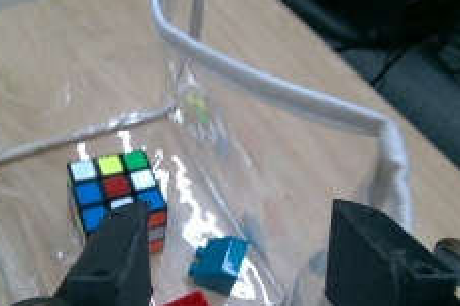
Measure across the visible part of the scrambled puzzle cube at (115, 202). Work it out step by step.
Real span: about 5.9 cm
Edges: (71, 205), (164, 200)
Span in pixels = sqrt((164 - 71)^2 + (205 - 200)^2) = 93 px
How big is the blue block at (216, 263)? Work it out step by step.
Real span: about 3.7 cm
Edges: (208, 286), (226, 237)
Span in pixels = sqrt((226 - 208)^2 + (286 - 237)^2) = 52 px
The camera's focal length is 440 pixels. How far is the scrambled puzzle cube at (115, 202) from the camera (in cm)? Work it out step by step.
Depth = focal length * real span / span in pixels = 440 * 5.9 / 93 = 27.9 cm
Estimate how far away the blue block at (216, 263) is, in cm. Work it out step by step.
Depth = focal length * real span / span in pixels = 440 * 3.7 / 52 = 31.3 cm
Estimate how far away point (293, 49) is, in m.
0.50
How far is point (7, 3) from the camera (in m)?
0.24
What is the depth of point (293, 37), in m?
0.51
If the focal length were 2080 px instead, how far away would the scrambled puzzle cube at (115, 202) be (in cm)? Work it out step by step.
Depth = focal length * real span / span in pixels = 2080 * 5.9 / 93 = 132.0 cm
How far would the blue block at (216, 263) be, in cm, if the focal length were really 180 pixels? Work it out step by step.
Depth = focal length * real span / span in pixels = 180 * 3.7 / 52 = 12.8 cm
